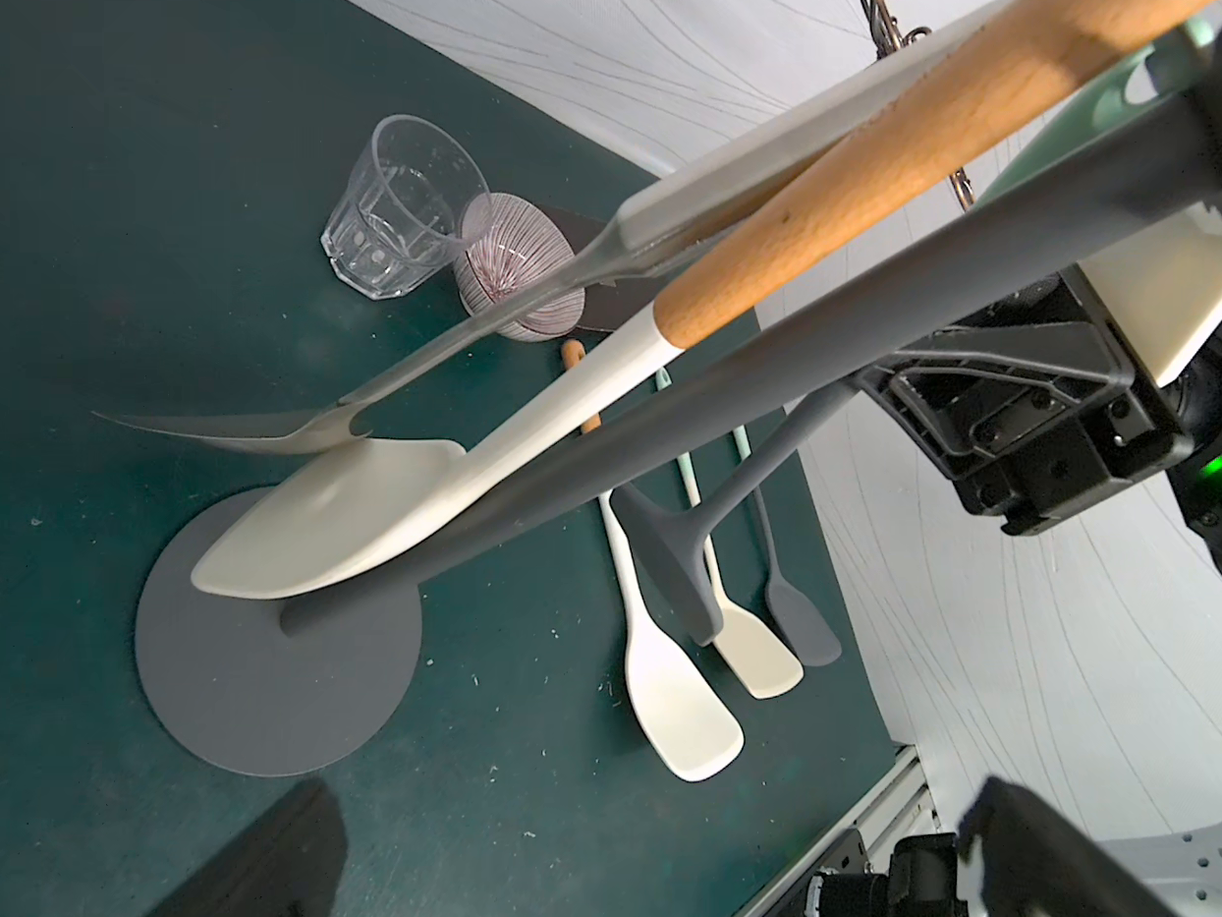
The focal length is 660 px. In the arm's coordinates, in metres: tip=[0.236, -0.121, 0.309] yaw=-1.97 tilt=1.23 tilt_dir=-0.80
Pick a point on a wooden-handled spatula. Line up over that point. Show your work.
Wooden-handled spatula: at (932, 152)
Where the gripper would land: (114, 874)
Gap right in the image ≈ 0.011 m
Gap up in the image ≈ 0.100 m
Image right, in the arm's axes = (cos(yaw), sin(yaw)) = (cos(-1.97), sin(-1.97)) = (-0.389, -0.921)
Image up, in the arm's axes = (-sin(yaw), cos(yaw)) = (0.921, -0.389)
Move = gap right × image right + gap up × image up = 0.011 × (-0.389, -0.921) + 0.100 × (0.921, -0.389) = (0.088, -0.049) m
Goal = tip + move = (0.236, -0.121) + (0.088, -0.049) = (0.324, -0.170) m
Distance to move = √(0.088² + (-0.049)²) = 0.101 m
Lined up before moving (within 0.02 m)? 0.101 ≥ 0.02, so no
